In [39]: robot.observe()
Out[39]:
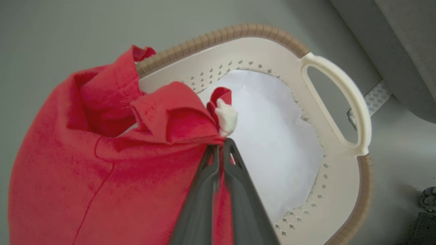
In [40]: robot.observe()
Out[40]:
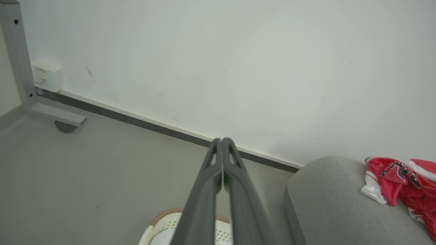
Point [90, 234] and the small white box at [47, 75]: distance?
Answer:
Around 0.566 metres.
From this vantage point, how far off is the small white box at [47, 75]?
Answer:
I'd estimate 0.564 metres.
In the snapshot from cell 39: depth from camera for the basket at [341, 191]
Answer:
0.182 metres or so.
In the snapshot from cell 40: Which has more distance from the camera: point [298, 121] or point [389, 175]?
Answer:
Point [298, 121], it's more distant.
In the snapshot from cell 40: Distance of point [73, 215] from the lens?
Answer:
The depth is 0.425 metres.
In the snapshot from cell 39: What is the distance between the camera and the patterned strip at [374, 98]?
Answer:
Around 0.337 metres.
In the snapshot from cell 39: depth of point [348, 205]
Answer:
Roughly 0.168 metres.
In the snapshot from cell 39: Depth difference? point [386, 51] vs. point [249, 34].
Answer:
Point [386, 51] is 0.109 metres farther back.
